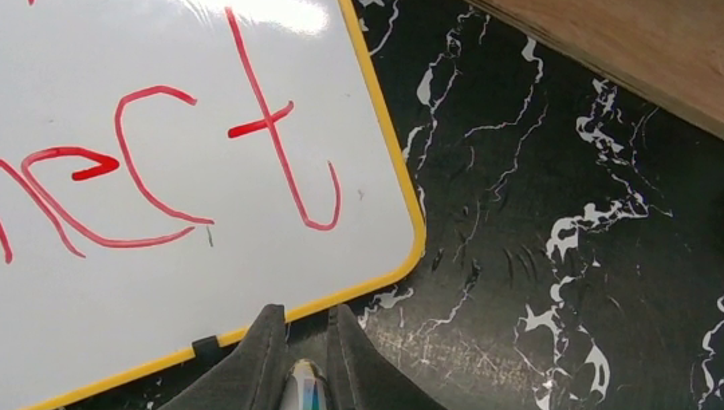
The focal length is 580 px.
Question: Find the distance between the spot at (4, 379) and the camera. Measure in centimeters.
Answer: 27.5 cm

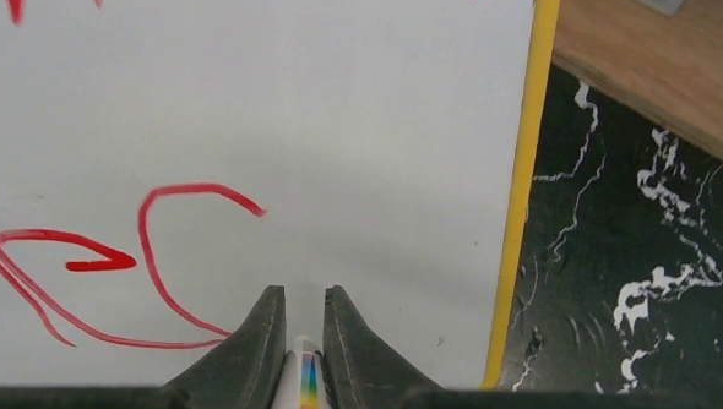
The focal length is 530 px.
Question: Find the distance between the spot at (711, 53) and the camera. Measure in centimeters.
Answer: 33.1 cm

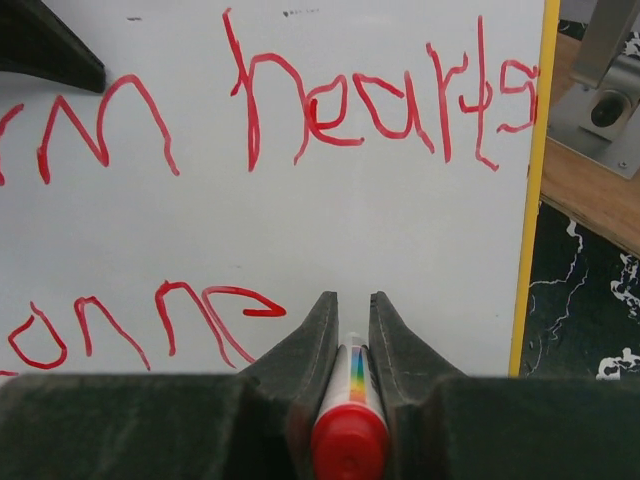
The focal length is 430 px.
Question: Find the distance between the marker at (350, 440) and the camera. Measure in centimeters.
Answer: 6.7 cm

